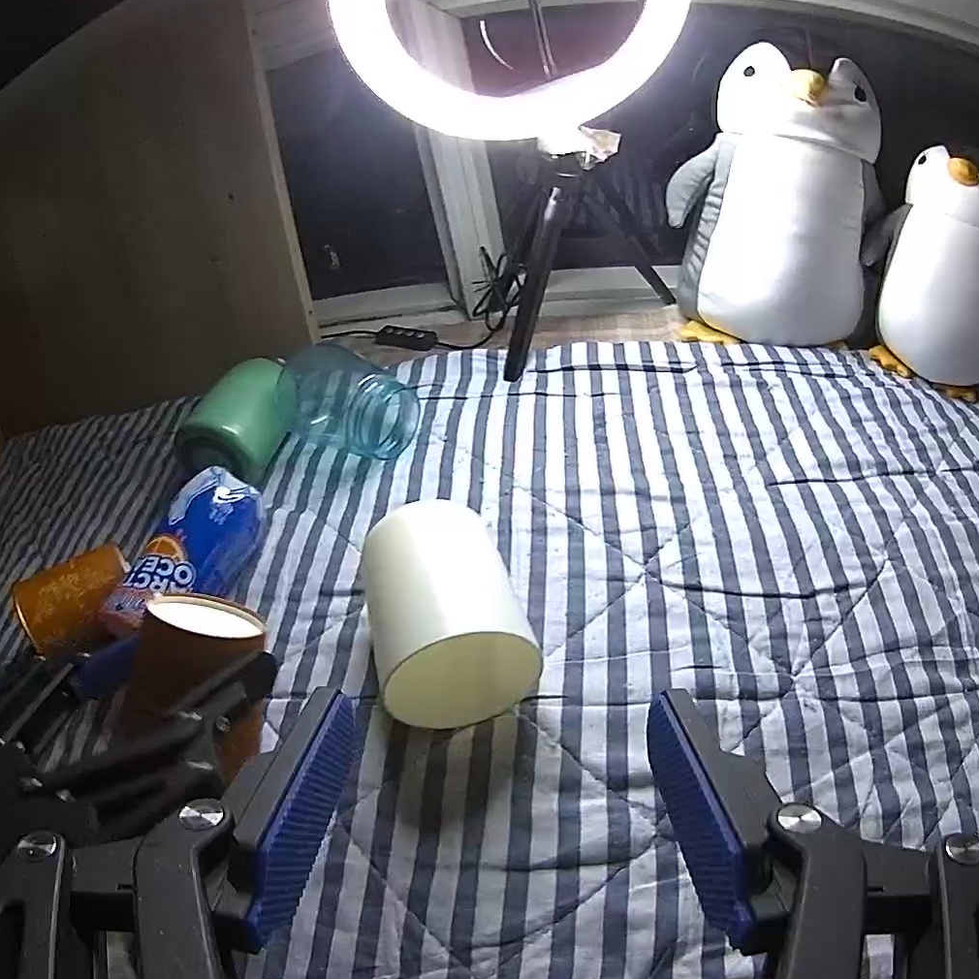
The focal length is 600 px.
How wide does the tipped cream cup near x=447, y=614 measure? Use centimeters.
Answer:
approx. 7.3 cm
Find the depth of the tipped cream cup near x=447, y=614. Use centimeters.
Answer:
approx. 25.8 cm
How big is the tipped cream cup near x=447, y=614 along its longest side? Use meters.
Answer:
approx. 0.120 m
